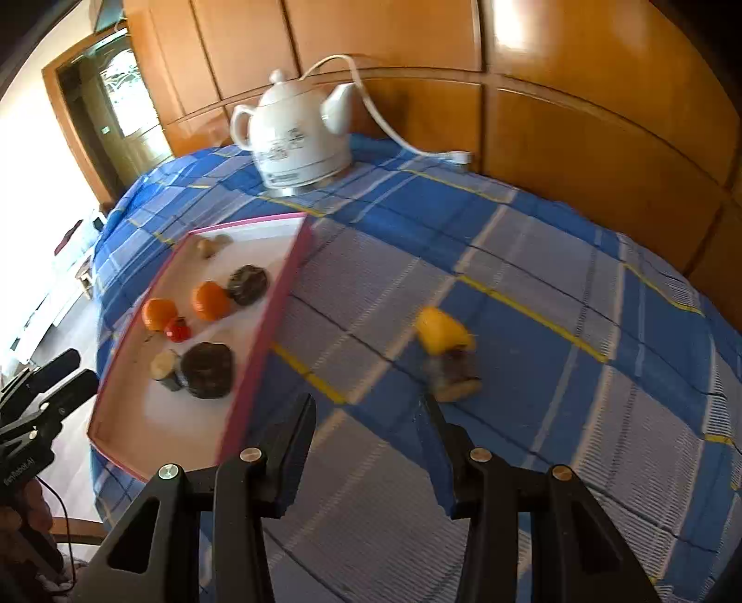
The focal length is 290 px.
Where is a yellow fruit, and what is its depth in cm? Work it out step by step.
Location: (439, 331)
Endpoints: (416, 333), (463, 326)
Size in pixels = √((463 − 416)² + (333 − 326)²) = 48 px
True size ≈ 3.6 cm
Depth = focal length × true size ÷ size in pixels = 290 × 3.6 ÷ 48 = 21.8 cm
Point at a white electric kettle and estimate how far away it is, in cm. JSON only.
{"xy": [300, 143], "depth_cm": 32.5}
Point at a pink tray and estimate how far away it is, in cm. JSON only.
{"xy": [143, 426], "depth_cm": 20.1}
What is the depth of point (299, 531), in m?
0.149
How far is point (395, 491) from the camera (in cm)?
16.2
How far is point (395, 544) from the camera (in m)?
0.140
